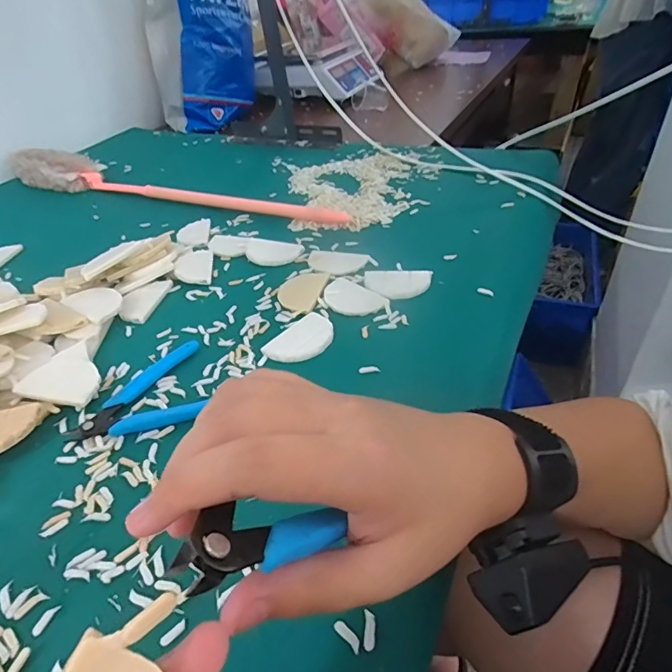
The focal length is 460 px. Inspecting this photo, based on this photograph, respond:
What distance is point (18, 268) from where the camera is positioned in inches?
22.82

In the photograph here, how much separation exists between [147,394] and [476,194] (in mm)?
492

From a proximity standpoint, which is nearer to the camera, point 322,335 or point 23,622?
point 23,622

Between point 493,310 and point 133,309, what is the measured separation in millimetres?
355

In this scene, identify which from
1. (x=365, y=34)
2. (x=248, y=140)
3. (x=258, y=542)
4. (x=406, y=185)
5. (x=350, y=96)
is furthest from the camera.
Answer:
(x=365, y=34)

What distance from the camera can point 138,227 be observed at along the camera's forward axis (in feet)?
2.105

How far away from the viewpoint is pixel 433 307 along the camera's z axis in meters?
0.433

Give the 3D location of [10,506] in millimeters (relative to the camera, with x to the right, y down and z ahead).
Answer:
(-215, 113, 303)

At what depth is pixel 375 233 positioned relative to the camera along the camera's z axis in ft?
1.856

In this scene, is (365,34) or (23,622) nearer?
(23,622)

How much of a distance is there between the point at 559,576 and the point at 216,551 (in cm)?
17.6

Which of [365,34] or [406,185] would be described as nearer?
[406,185]

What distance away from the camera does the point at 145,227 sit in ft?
2.100

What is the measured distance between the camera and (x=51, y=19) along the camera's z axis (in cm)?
89.1

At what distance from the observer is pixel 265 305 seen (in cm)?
46.4

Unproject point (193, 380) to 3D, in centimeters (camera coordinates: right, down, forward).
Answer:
(-12.0, 3.7, 38.8)

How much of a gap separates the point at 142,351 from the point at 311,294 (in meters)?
0.169

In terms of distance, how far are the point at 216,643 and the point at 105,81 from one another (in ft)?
3.800

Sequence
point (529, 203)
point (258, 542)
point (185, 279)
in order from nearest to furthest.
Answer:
point (258, 542), point (185, 279), point (529, 203)

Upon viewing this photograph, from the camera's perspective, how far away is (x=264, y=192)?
701 millimetres

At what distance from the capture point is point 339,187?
678 mm

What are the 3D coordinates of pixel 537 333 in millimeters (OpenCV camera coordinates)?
(530, -6, 1206)

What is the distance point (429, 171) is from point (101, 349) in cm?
52.3
